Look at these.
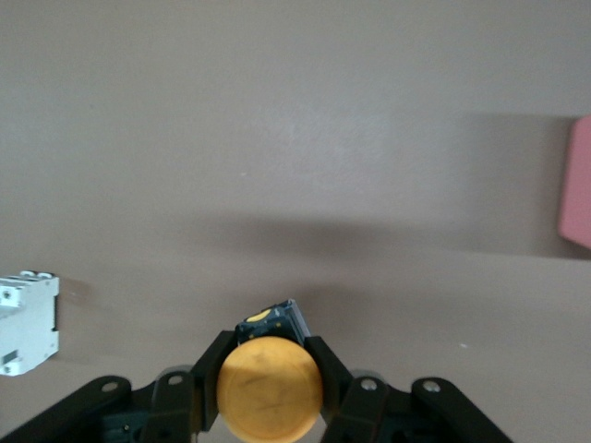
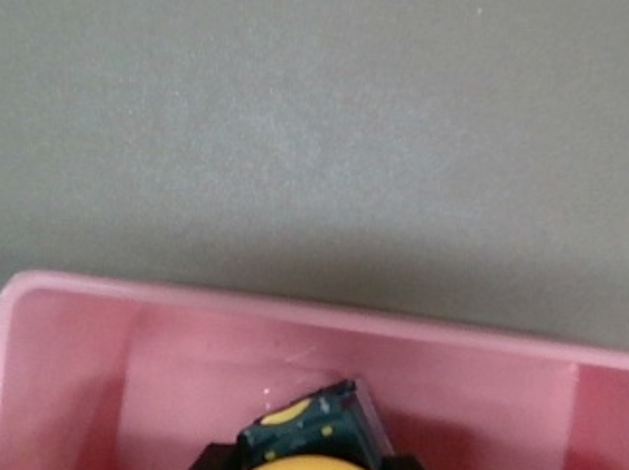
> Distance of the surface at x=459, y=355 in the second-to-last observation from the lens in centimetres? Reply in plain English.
Depth: 30.6 cm.
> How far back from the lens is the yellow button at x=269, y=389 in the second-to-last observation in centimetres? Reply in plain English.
The camera is 12.6 cm from the yellow button at x=269, y=389 in the second-to-last observation.
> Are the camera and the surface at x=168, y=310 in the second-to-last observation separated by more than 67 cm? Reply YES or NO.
NO
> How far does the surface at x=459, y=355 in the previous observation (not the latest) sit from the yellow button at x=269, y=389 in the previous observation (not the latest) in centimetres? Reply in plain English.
It comes to 24.0 cm.
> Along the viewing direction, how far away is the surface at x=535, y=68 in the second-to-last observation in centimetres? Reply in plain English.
About 27.7 cm.
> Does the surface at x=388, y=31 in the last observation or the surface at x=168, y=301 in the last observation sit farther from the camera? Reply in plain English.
It's the surface at x=388, y=31 in the last observation.
